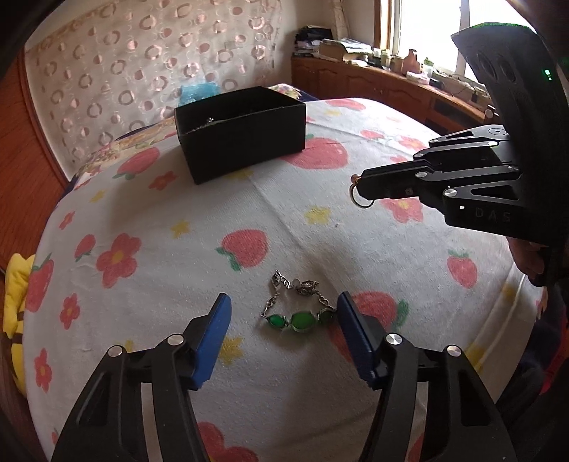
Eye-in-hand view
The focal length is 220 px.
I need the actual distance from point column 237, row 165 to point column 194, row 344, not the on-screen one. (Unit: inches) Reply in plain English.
About 7.0 inches, straight-line.
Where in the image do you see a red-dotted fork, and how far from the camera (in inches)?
I can't see the red-dotted fork here.
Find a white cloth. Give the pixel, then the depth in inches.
column 292, row 220, 6.6 inches
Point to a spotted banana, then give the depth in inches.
This image doesn't seem to have a spotted banana in it.
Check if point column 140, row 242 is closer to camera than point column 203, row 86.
Yep
